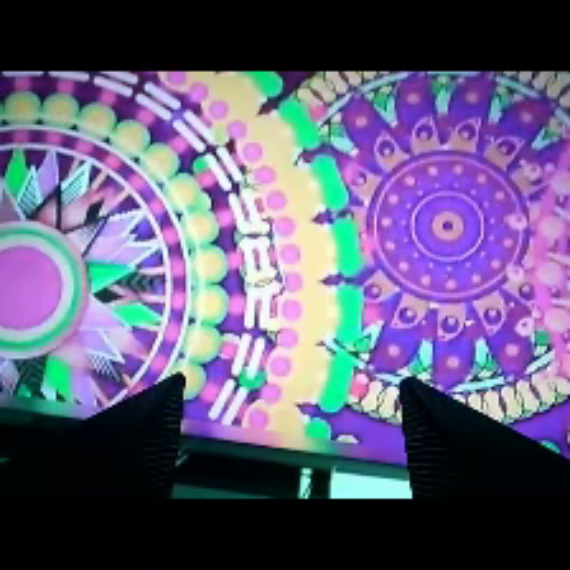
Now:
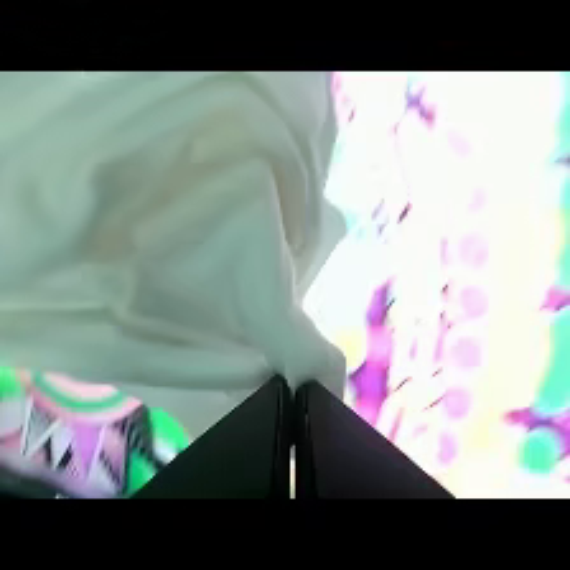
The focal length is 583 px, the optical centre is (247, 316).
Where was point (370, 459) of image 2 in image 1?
on the gripper
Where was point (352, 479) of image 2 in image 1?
on the gripper
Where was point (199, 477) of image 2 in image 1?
on the gripper
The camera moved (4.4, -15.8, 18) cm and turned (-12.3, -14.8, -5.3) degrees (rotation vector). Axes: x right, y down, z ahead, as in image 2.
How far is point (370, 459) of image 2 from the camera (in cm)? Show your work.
In image 1: it moves with the camera, so can't triangulate
Estimated depth ≈ 11.7 cm
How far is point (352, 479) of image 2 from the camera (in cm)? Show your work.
In image 1: it moves with the camera, so can't triangulate
Estimated depth ≈ 11.1 cm
